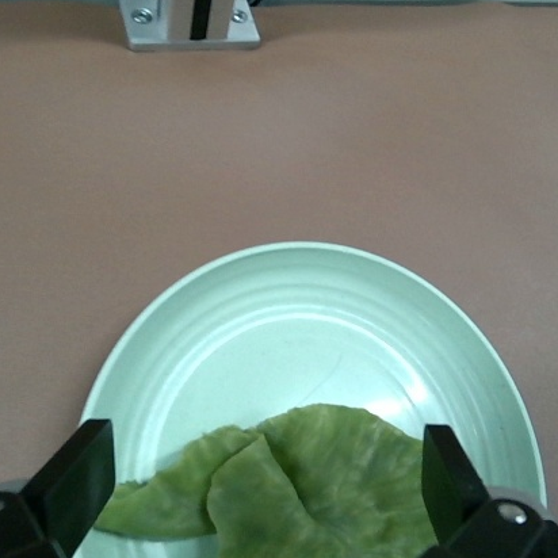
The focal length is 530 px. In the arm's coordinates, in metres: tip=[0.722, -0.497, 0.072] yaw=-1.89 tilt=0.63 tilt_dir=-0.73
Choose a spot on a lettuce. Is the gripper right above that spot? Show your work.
Lettuce: at (298, 489)
Going straight down, the gripper lands at: (242, 465)
Gap right in the image ≈ 0.025 m
Gap up in the image ≈ -0.009 m
Image right, in the arm's axes = (cos(yaw), sin(yaw)) = (cos(-1.89), sin(-1.89)) = (-0.314, -0.949)
Image up, in the arm's axes = (-sin(yaw), cos(yaw)) = (0.949, -0.314)
Move = gap right * image right + gap up * image up = 0.025 * (-0.314, -0.949) + (-0.009) * (0.949, -0.314) = (-0.016, -0.021) m
Goal = tip + move = (0.722, -0.497) + (-0.016, -0.021) = (0.706, -0.518) m
Length of the move = sqrt((-0.016)^2 + (-0.021)^2) = 0.026 m
Lined up (within 0.02 m)? 0.026 >= 0.02, so no
